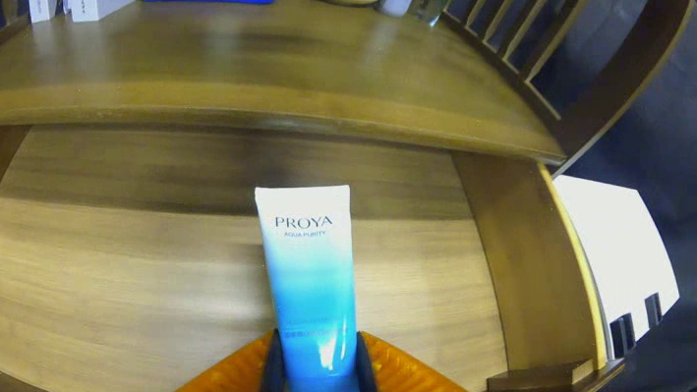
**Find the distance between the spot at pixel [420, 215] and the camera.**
about 30.2 cm

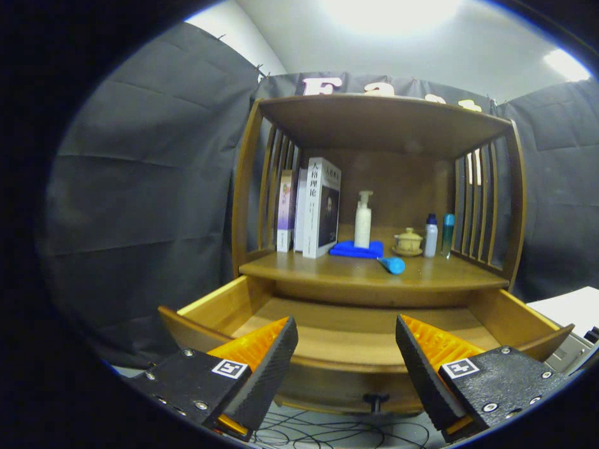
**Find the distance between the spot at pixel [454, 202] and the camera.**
about 54.0 cm

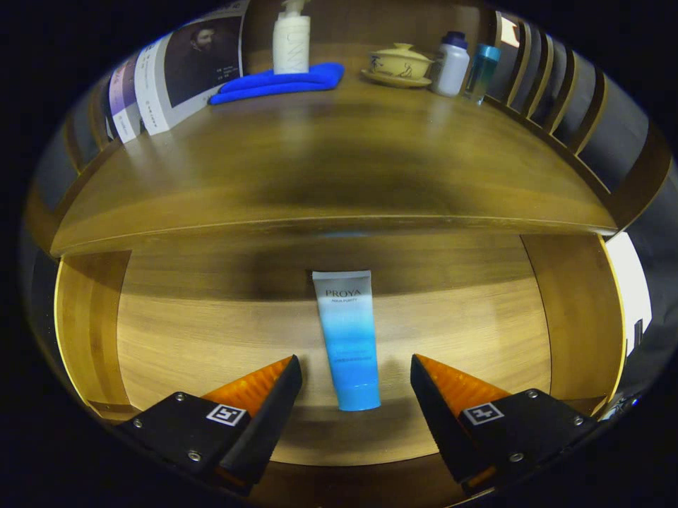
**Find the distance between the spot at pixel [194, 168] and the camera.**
about 11.0 cm

